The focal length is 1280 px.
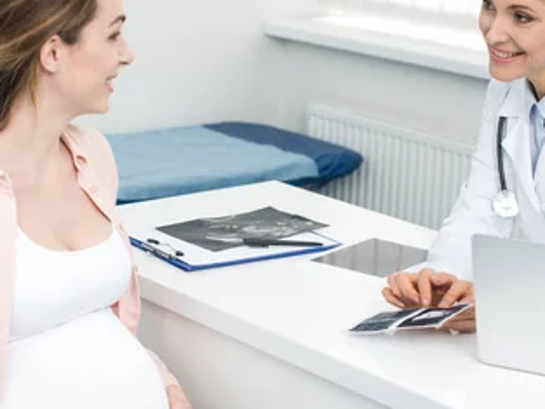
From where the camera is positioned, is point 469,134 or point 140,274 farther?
point 469,134

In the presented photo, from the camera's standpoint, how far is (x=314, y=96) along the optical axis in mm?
4059

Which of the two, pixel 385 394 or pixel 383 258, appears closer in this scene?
pixel 385 394

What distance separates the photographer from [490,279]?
1538 mm

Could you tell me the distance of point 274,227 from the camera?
2.16m

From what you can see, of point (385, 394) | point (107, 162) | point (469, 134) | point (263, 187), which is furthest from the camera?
point (469, 134)

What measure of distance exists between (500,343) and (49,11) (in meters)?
0.72

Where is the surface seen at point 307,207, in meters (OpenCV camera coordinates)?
(0.06, 0.01, 2.32)

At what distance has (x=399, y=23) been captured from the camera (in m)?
3.92

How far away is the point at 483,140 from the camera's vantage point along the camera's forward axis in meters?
2.22

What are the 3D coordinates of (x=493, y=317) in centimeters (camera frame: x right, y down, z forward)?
(27, 14, 158)

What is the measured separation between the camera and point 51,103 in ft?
5.71

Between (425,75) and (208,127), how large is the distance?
0.70 m

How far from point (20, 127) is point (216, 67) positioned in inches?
91.1

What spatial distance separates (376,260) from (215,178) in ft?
4.28

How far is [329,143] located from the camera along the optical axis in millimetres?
3794

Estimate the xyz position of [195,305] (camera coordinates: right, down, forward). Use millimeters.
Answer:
(-111, 146, 1842)

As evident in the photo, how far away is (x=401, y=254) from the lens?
2.08 metres

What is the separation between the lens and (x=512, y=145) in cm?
214

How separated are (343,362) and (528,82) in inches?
28.6

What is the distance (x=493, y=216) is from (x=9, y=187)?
34.7 inches

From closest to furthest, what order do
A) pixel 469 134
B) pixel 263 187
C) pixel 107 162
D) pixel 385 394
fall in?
pixel 385 394 → pixel 107 162 → pixel 263 187 → pixel 469 134
